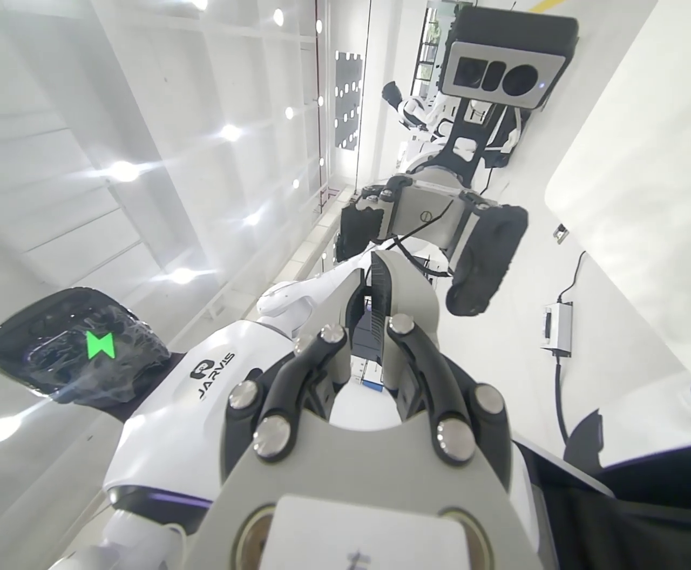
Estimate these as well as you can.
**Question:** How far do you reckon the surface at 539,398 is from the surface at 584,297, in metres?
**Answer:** 0.61 meters

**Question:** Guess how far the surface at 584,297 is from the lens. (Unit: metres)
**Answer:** 1.21 meters

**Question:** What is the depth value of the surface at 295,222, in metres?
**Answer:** 7.67 meters

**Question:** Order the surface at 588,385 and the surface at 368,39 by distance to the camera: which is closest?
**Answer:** The surface at 588,385

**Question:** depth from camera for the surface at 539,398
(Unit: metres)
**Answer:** 1.34 meters

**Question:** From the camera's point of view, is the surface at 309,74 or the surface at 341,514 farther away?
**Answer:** The surface at 309,74

